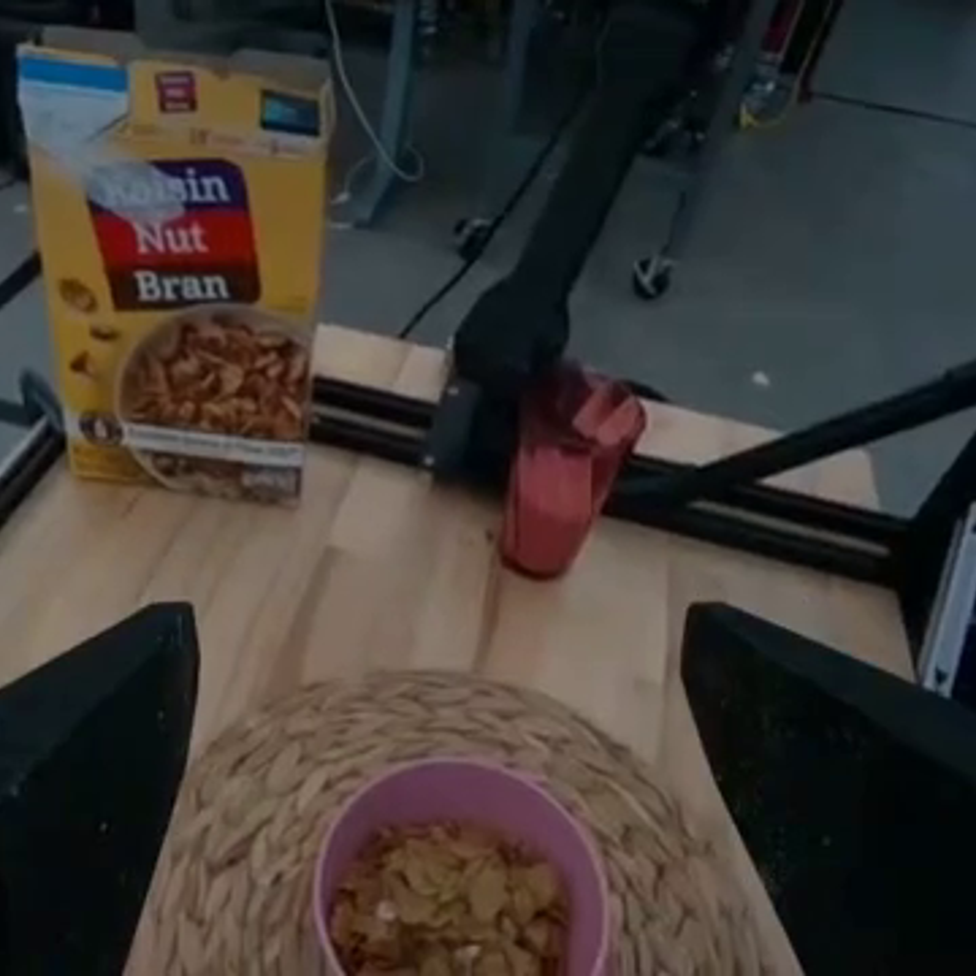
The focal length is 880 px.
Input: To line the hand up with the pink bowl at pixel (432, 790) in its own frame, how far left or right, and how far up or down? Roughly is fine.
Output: right by 1 in, down by 11 in
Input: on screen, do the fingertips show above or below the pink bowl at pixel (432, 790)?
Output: above
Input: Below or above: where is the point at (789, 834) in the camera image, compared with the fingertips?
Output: below
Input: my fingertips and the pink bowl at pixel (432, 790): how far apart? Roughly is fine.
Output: 17 in
